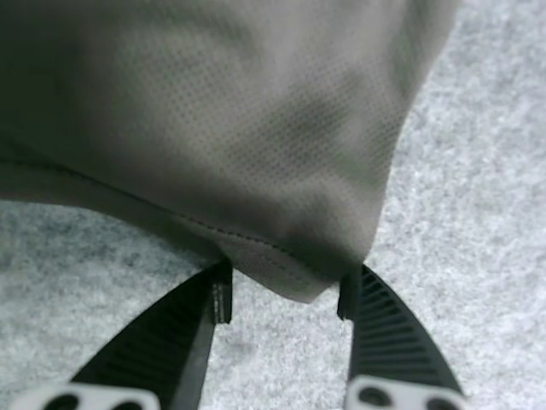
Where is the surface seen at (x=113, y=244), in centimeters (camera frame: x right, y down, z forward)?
(-4.6, 1.3, 11.7)

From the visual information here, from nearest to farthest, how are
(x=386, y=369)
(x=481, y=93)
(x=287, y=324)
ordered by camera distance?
1. (x=386, y=369)
2. (x=481, y=93)
3. (x=287, y=324)

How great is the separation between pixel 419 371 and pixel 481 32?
8.3 centimetres

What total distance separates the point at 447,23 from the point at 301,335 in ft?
0.33

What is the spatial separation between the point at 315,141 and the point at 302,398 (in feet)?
0.31

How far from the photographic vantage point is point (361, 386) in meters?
0.07

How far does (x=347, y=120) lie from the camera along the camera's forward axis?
9.8cm

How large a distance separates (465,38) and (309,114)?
0.145ft

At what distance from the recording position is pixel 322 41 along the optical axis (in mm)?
93

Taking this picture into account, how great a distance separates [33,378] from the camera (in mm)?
134

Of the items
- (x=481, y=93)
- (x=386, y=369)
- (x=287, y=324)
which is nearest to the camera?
(x=386, y=369)

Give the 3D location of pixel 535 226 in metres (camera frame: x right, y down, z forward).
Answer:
(0.081, 0.008, 0.118)

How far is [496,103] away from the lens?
0.344 feet

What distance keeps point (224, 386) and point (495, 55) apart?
0.430 ft

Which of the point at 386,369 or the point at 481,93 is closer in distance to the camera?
the point at 386,369

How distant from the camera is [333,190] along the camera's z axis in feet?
0.34

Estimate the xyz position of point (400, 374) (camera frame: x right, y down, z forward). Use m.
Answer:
(0.027, 0.036, 0.080)

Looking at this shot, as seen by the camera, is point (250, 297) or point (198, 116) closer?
point (198, 116)

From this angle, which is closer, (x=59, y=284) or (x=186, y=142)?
(x=186, y=142)

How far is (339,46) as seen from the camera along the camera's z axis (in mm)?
93

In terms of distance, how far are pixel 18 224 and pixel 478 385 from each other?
0.16m

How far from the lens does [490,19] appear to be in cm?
9.7

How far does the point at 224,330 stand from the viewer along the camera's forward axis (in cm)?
12.8
